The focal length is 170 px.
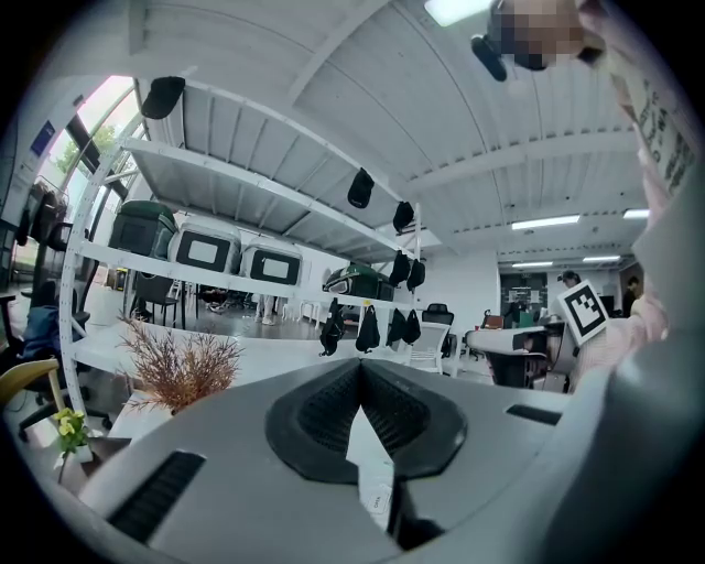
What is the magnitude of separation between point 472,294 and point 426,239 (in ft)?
6.29

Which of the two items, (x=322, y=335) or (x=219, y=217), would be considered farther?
(x=219, y=217)

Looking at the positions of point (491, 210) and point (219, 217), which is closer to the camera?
point (219, 217)

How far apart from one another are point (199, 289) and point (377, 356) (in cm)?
459.7

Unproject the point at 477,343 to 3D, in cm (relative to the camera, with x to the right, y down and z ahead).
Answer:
(16.6, 8.6, 18.8)

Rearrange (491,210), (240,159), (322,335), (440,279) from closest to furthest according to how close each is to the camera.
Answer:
(322,335) < (240,159) < (491,210) < (440,279)

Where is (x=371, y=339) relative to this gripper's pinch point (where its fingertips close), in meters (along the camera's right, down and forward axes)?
(0.083, 0.274, 0.760)

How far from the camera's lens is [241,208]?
83.7cm

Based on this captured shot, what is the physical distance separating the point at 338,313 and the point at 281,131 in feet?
3.43

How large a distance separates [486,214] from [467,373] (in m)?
2.93

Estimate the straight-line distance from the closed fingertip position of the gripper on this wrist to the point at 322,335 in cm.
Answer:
65.9

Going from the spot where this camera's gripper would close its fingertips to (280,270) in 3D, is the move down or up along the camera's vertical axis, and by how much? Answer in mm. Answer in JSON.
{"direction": "up", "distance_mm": 100}

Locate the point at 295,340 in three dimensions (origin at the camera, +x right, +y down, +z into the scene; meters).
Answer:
(-0.477, 0.494, 1.251)

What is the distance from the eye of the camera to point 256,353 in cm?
80.7

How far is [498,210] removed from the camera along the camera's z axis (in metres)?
2.39

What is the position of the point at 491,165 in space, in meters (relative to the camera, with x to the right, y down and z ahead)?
(1.637, -1.368, 1.417)

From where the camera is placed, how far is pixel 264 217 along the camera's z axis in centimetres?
93.2

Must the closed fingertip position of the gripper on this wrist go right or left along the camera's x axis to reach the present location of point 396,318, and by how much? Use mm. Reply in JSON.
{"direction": "right", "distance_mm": 265}

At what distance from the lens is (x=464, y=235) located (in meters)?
3.49

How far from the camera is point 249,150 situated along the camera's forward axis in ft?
2.71

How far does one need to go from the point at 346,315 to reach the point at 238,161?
6.540ft

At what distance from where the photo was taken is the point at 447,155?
1675 mm

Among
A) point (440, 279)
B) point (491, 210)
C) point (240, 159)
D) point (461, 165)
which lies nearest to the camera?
point (240, 159)

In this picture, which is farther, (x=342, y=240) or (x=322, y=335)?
(x=342, y=240)

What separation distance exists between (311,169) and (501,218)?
360.7 centimetres

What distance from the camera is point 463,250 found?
416.7 cm

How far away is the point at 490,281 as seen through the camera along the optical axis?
12.293ft
